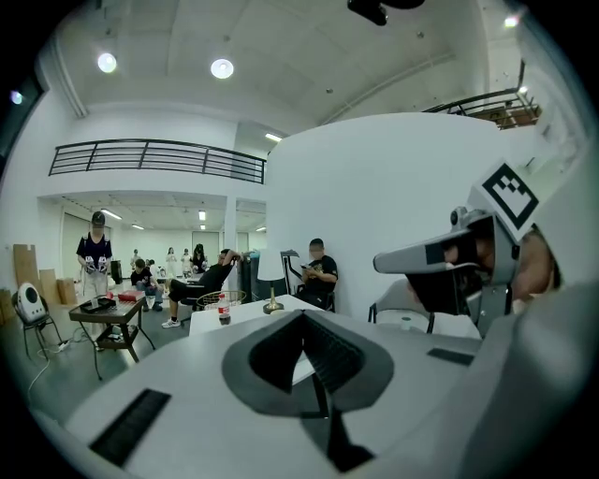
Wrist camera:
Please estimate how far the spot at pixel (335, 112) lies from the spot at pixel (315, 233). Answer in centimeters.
548.2cm
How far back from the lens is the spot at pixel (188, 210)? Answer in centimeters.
362.9cm
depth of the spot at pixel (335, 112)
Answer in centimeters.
431.5cm
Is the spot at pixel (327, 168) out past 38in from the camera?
Yes
